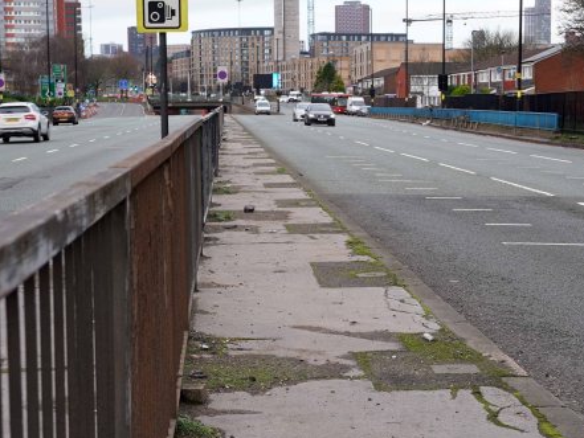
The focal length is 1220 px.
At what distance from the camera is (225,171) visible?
27.3m

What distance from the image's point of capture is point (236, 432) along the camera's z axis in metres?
5.61

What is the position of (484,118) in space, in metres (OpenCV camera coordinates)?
(10.33, -5.41, 65.49)

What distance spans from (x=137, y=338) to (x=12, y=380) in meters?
1.71

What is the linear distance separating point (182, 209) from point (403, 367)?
157 centimetres

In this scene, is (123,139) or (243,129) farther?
(243,129)

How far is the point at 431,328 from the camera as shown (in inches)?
324

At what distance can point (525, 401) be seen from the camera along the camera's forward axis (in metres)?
6.21

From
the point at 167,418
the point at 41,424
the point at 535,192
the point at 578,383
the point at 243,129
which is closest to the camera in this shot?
the point at 41,424

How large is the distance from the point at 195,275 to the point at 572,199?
1197 cm

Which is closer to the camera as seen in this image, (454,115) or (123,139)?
(123,139)

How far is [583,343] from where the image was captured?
8.18m

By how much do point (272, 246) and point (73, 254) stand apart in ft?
34.5

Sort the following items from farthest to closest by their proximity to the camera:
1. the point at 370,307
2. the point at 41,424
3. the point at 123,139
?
1. the point at 123,139
2. the point at 370,307
3. the point at 41,424

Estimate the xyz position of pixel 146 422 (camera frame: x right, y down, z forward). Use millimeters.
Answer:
(-471, 659, 3927)

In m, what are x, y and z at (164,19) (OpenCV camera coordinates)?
(-1.62, -2.56, 15.90)

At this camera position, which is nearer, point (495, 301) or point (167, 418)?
point (167, 418)

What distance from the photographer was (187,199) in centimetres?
813

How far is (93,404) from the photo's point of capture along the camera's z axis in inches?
104

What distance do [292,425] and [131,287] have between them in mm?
2482

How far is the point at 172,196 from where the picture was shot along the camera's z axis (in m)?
6.13

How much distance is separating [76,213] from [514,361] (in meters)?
5.41

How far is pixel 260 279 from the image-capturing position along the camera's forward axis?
34.5ft
